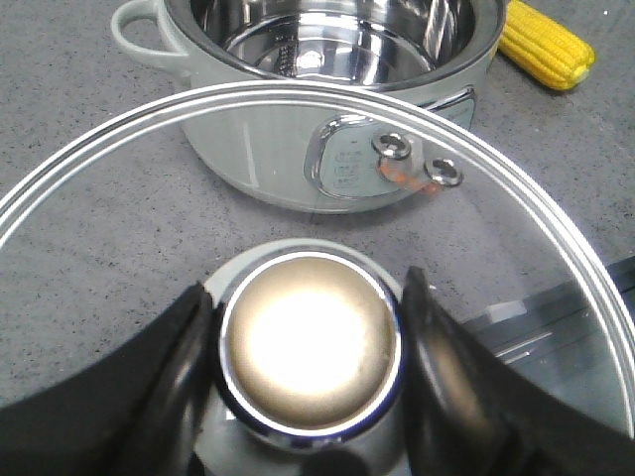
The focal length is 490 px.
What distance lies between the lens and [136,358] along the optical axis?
0.084m

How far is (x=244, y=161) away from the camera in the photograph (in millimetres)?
335

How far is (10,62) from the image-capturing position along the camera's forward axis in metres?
0.478

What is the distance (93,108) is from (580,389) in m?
0.447

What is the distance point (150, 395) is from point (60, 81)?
1.550ft

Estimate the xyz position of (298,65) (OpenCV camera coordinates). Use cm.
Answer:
(-1.9, -13.8, 45.0)

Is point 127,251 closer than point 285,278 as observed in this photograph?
No

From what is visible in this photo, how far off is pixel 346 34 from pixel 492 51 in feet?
0.585

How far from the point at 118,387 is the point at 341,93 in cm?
13.7

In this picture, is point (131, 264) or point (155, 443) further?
point (131, 264)

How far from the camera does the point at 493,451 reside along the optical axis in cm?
7.2

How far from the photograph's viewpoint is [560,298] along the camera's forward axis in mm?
357

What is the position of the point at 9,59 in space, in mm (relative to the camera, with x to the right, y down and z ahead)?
(-303, -154, 481)

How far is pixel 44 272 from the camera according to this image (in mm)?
342

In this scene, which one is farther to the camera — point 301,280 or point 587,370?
point 587,370

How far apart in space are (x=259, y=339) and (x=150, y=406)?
0.101 feet

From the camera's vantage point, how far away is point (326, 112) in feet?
0.941

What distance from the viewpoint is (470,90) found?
1.034 ft

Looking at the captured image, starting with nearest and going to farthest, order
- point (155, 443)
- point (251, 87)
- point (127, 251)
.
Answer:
1. point (155, 443)
2. point (251, 87)
3. point (127, 251)

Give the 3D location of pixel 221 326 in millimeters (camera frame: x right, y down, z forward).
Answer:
(-21, 24, 105)

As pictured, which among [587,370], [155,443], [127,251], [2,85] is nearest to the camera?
[155,443]

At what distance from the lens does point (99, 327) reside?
320 millimetres

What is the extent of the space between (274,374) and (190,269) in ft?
0.866
